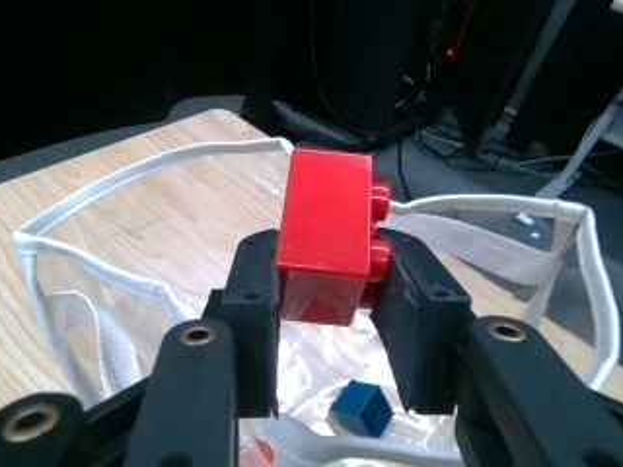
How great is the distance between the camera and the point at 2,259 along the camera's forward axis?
0.392 m

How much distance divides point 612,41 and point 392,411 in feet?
5.878

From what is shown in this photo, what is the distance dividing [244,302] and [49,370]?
33.2 cm

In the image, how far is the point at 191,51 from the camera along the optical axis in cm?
148.5

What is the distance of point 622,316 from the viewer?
4.320 feet

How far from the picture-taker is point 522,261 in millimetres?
260

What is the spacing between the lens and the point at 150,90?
147.2 cm

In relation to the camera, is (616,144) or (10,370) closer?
(10,370)

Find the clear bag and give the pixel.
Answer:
(123, 283)

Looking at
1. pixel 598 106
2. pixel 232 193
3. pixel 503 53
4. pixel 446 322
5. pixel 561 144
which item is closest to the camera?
pixel 446 322

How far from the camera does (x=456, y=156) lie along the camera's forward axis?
184.7cm

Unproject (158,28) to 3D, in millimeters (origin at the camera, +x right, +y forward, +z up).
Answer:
(-503, 1361, 674)

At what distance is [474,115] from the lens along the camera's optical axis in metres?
1.704

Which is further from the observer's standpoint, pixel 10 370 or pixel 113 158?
pixel 113 158

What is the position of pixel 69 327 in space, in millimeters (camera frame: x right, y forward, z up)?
(-134, 227, -52)

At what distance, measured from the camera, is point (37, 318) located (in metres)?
0.211

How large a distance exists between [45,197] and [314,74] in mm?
1317

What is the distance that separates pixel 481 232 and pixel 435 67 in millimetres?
1816
